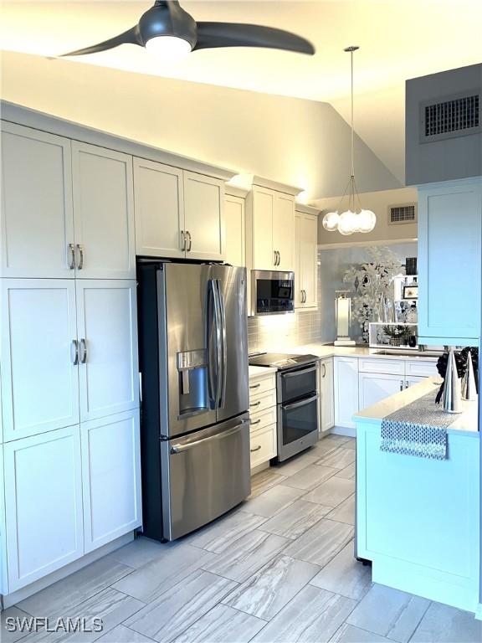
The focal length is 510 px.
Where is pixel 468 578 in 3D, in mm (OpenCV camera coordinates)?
(1090, 1235, 2441)

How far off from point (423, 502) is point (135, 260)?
6.88 ft

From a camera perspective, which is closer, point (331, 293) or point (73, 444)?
point (73, 444)

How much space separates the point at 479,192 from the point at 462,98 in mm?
455

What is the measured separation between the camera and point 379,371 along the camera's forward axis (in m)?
5.16

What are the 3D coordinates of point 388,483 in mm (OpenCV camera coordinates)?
(771, 845, 2656)

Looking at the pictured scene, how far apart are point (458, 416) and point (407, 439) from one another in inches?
13.6

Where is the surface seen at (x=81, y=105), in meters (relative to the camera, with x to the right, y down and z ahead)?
(-1.04, -1.40, 3.31)

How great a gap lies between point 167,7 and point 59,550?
260 cm

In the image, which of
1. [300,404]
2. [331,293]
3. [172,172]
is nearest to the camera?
[172,172]

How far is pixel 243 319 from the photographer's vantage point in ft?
12.1

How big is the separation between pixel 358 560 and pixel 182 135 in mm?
3323

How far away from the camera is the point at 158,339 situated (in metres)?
3.08

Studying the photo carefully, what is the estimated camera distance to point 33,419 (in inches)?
101

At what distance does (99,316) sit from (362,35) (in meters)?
2.64

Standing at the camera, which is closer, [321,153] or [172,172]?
[172,172]

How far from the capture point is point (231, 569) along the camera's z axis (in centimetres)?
286

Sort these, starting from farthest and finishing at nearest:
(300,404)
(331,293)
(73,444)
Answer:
(331,293) > (300,404) > (73,444)

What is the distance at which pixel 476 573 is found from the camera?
7.95ft

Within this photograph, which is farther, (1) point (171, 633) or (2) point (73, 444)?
(2) point (73, 444)

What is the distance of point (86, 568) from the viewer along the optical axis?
2910mm

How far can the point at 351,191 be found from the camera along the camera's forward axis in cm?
561

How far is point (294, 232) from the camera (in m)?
5.23
